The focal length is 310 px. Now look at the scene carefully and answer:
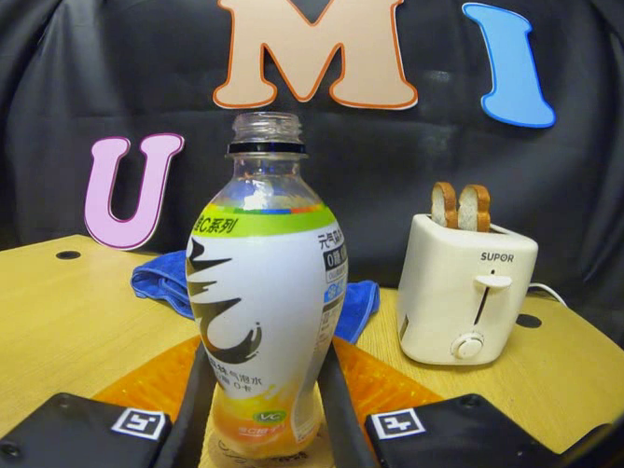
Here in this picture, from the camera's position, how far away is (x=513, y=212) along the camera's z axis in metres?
0.440

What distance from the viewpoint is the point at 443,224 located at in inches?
12.79

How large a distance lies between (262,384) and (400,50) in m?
0.556

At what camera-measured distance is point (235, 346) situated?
90mm

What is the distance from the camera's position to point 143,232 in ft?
1.801

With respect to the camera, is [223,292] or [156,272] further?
[156,272]

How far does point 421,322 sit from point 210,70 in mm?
623

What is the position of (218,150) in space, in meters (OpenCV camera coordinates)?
(-0.186, -0.191, 0.559)

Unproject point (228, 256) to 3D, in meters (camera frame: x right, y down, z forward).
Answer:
(-0.024, 0.008, 0.084)

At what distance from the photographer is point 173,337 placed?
303 millimetres

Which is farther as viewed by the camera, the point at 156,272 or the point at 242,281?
the point at 156,272

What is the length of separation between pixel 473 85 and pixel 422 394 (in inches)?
20.88

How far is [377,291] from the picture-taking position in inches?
18.01

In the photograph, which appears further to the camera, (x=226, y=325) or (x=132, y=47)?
(x=132, y=47)

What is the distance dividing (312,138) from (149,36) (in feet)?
1.643

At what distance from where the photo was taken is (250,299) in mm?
85

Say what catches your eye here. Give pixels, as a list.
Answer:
- uncapped water bottle [265, 309]
- round coaster [270, 467]

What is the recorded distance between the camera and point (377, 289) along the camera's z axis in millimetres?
460
